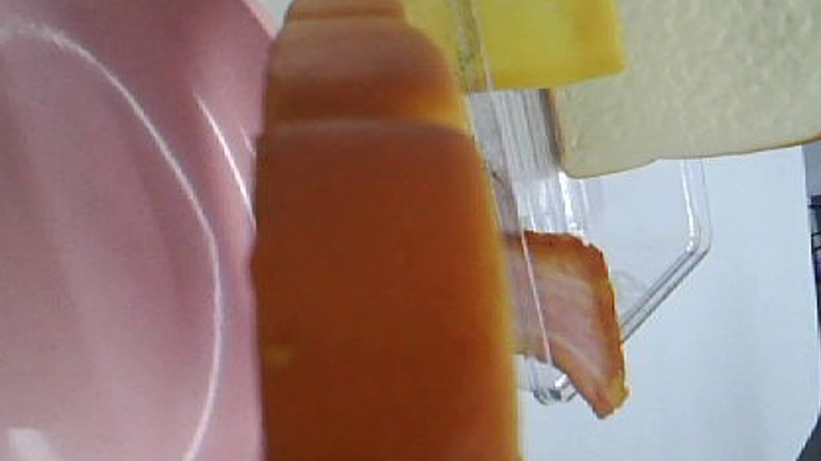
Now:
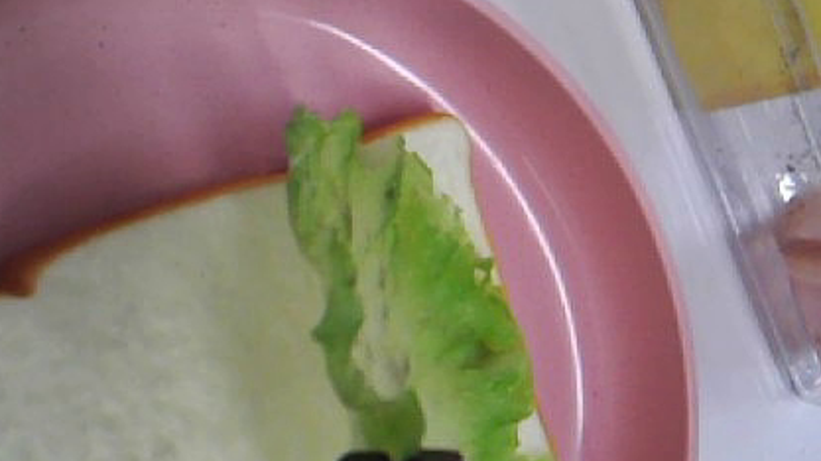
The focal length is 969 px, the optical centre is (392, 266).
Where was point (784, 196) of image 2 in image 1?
hidden
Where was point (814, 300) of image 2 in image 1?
hidden
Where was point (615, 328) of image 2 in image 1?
hidden
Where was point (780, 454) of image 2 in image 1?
hidden
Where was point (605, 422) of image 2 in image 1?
hidden
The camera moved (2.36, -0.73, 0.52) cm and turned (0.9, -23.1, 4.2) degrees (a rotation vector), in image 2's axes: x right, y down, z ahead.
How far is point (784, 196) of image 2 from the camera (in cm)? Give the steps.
Same point in image 1: hidden, so can't triangulate
Depth by eye ~ 26.2 cm
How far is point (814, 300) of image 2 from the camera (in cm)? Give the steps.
Same point in image 1: hidden, so can't triangulate
Depth by eye ~ 27.1 cm
